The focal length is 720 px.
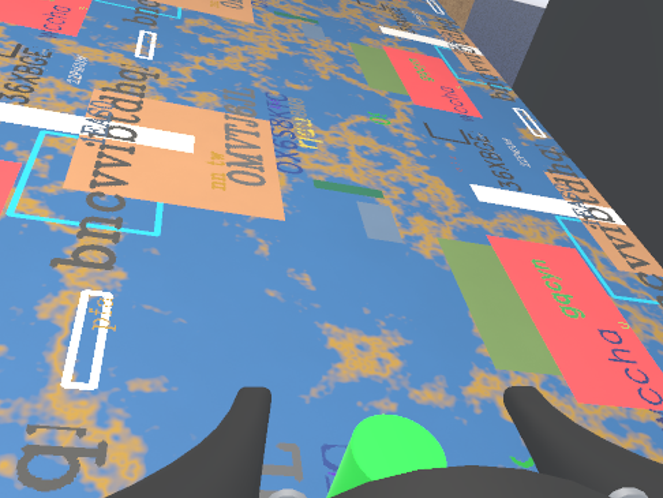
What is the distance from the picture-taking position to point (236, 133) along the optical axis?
1.482ft

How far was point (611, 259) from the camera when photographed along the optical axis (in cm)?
44.4

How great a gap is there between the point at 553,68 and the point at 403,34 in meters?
0.475

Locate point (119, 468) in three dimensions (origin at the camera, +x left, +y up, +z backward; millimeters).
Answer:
(69, -71, -230)

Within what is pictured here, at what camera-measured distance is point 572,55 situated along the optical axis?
3.520ft

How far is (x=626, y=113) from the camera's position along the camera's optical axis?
0.929 m

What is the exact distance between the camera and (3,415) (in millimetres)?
235

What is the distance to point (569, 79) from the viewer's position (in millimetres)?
1071

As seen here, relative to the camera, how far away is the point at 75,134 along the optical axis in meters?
0.398

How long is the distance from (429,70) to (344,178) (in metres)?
0.264

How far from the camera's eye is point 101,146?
1.294ft

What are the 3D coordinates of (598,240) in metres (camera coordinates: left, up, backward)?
(-0.171, 0.005, -0.461)

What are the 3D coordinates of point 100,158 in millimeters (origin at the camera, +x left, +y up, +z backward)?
(124, 48, -384)

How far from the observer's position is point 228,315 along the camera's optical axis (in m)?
0.306

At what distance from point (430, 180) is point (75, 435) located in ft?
0.971
